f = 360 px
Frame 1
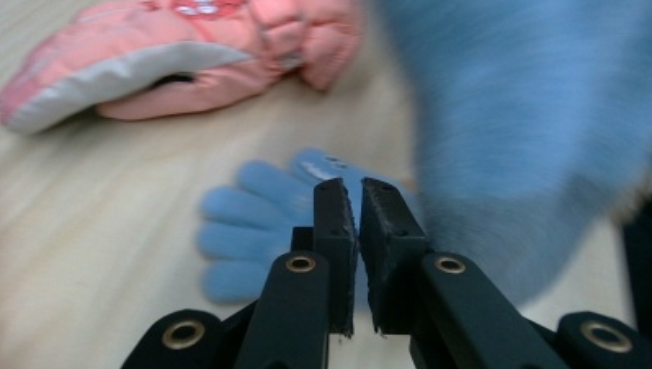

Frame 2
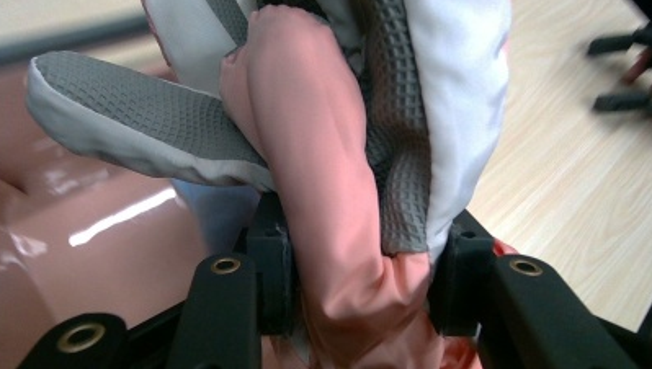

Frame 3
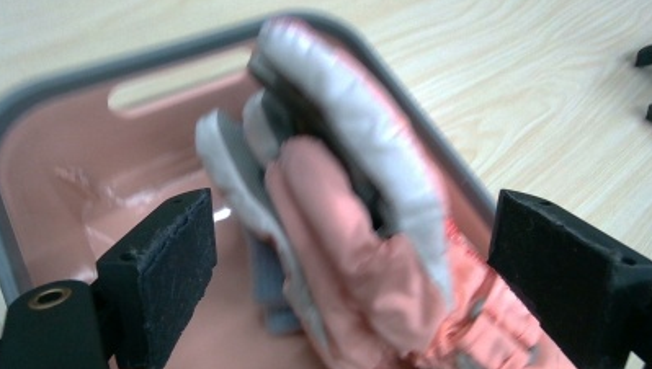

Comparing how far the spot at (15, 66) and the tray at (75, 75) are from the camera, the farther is the spot at (15, 66).
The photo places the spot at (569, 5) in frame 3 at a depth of 17.3 in.
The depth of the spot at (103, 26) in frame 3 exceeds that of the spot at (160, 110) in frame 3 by 3.4 in.
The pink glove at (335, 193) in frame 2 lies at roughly 2.7 in from the camera.
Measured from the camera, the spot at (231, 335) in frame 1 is 2.5 in away.
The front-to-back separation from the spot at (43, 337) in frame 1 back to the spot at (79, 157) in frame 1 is 1.9 in.
